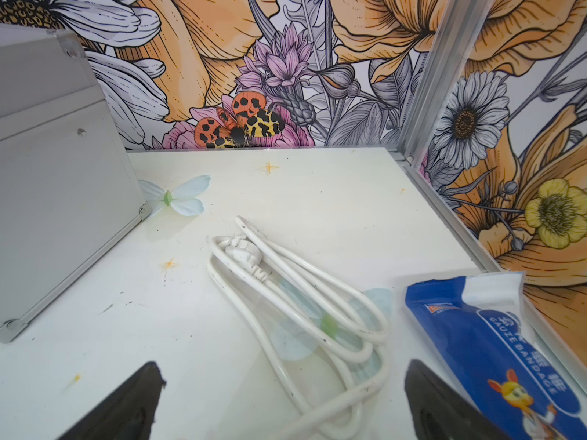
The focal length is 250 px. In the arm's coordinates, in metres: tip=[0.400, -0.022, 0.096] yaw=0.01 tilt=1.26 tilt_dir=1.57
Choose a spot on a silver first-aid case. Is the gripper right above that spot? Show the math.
Silver first-aid case: pixel (40, 199)
Going straight down, the gripper lands at: (281, 423)
Offset right in the image ≈ -0.183 m
Offset up in the image ≈ 0.114 m
Image right, in the arm's axes = (cos(yaw), sin(yaw)) = (cos(0.01), sin(0.01)) = (1.000, 0.010)
Image up, in the arm's axes = (-sin(yaw), cos(yaw)) = (-0.010, 1.000)
Move = offset right × image right + offset up × image up = -0.183 × (1.000, 0.010) + 0.114 × (-0.010, 1.000) = (-0.184, 0.112) m
Target = tip + move = (0.400, -0.022) + (-0.184, 0.112) = (0.216, 0.090) m
Distance to move = √((-0.184)² + 0.112²) = 0.215 m
Lined up (within 0.02 m)? 0.215 ≥ 0.02, so no
